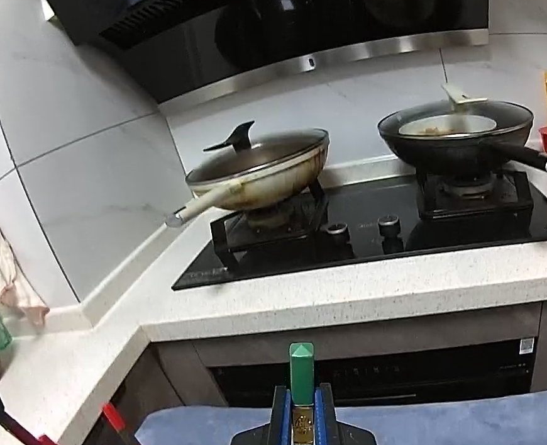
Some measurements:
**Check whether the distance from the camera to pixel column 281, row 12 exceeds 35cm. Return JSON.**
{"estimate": true}

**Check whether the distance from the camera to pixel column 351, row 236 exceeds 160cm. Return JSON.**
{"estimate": false}

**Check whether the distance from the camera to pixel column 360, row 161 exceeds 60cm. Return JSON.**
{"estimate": true}

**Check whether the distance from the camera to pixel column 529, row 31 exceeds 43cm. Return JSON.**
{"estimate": true}

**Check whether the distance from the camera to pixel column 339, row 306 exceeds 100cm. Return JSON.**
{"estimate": false}

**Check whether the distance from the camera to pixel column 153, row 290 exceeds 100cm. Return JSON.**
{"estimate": false}

